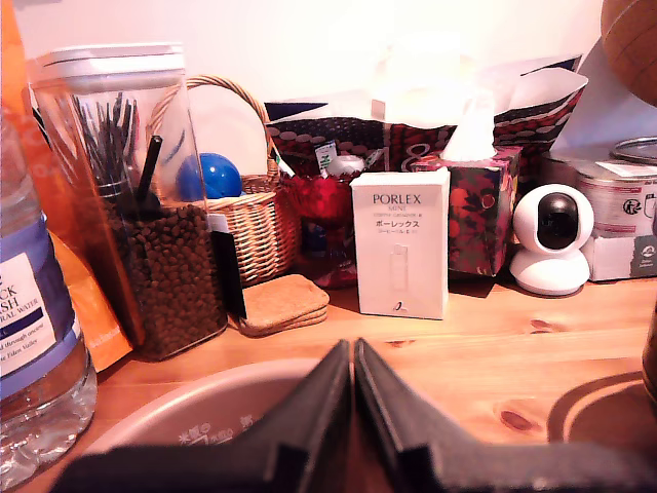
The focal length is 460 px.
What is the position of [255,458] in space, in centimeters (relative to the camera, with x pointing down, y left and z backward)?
(2.6, 0.9, -5.7)

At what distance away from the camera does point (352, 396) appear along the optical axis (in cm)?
11.7

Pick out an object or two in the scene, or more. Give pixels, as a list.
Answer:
- wicker basket (250, 221)

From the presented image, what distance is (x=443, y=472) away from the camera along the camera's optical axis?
2.09 inches

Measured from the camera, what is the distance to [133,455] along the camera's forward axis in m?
0.058

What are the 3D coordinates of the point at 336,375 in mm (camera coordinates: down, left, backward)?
(30, -1, -107)

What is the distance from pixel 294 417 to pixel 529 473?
0.047m

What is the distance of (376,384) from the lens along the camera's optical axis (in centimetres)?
10.1

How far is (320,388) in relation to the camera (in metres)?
0.100

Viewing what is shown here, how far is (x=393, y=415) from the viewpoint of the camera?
88mm

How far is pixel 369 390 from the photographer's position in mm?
100

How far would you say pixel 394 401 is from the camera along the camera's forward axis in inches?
3.67
